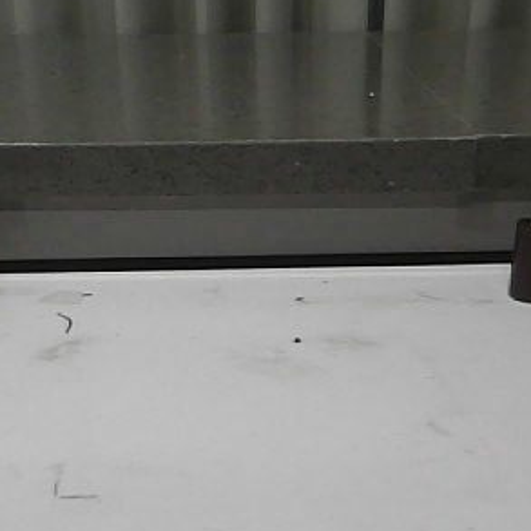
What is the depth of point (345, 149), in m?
0.62
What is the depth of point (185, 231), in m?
0.66
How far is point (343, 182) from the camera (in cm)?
62.6
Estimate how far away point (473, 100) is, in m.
1.23
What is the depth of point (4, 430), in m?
0.46
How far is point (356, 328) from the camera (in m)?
0.56
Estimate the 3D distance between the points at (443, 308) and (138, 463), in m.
0.25
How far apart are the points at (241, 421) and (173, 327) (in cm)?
12.7
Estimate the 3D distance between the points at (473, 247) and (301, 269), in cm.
13.0
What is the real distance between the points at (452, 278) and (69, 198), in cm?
27.9
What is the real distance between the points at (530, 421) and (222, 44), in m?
0.91
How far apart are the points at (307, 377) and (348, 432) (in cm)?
6.3
